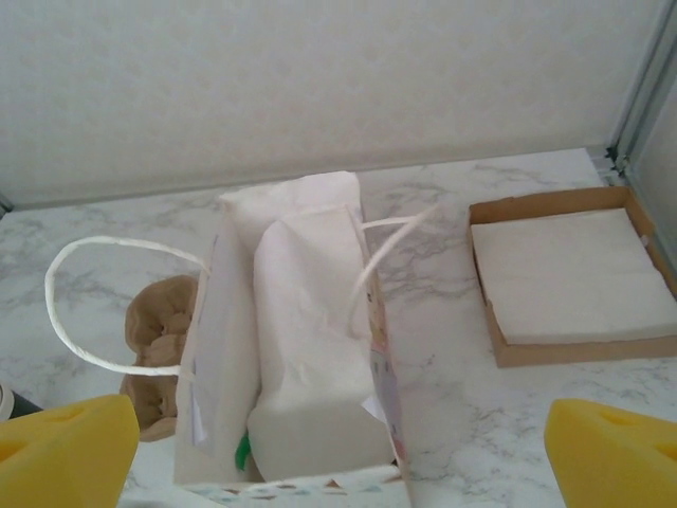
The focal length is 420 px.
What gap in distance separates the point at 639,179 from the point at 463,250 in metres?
0.313

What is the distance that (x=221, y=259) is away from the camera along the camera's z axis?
0.313m

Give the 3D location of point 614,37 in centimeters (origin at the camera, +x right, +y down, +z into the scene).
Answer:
(36.5, -29.1, 54.5)

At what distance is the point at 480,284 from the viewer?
525 mm

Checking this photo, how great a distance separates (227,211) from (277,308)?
0.088 metres

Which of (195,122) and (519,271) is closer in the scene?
(519,271)

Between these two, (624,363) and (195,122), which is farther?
(195,122)

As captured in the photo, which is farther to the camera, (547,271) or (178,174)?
(178,174)

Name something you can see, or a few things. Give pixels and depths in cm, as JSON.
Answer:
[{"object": "napkin box", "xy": [570, 277], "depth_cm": 50.4}]

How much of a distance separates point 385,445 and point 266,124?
540 millimetres

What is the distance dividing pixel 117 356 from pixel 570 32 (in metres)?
0.755

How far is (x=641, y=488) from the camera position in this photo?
66 mm

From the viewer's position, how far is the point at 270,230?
341 mm

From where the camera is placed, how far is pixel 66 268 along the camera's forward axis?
0.718 meters

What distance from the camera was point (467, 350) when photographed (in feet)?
1.618

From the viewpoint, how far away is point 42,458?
0.067 m

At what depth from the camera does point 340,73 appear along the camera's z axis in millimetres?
605

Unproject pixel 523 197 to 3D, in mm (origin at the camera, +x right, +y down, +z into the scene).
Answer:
(243, -79, 545)
